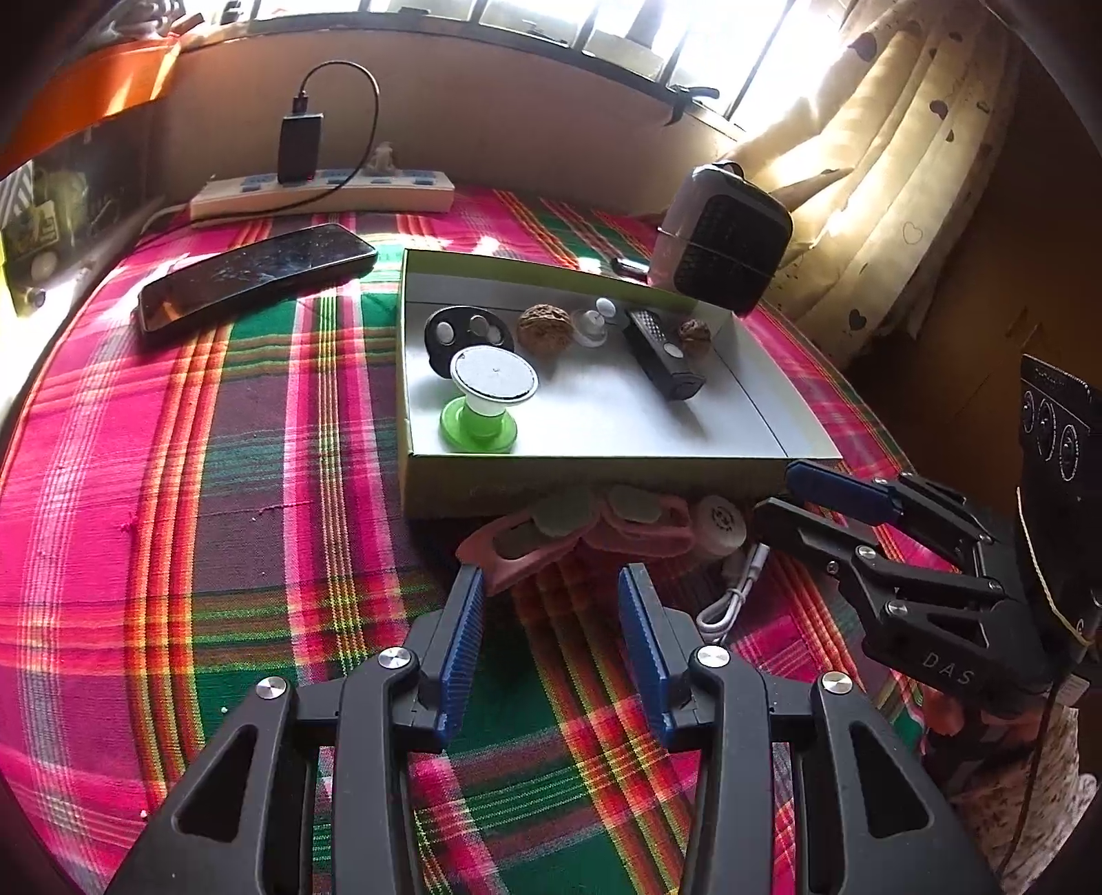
**In camera-relative terms, what left/right, up/down and forward/back movement carries the walnut near x=545, y=330 to the position of the power strip near x=407, y=191?
A. 12.6 cm right, 17.8 cm up, 9.5 cm forward
B. 12.6 cm left, 17.8 cm up, 9.5 cm forward
C. 12.6 cm left, 17.8 cm down, 9.5 cm forward
D. 12.6 cm right, 17.8 cm down, 9.5 cm forward**
B

**Horizontal direction for moving the power strip to the white cap near x=717, y=520? (left/right)
A. left
B. right**
B

**which direction does the white cap near x=717, y=520 need to be dragged to reach the black phone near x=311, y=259, right or left?
A. right
B. left**
B

**Picture-wise, does getting the white cap near x=717, y=520 to the walnut require moving it down or up?
A. up
B. down**
A

**Against the black phone, is the power strip nearer to or farther from the camera? Choose closer or farther.
A. farther
B. closer**
A

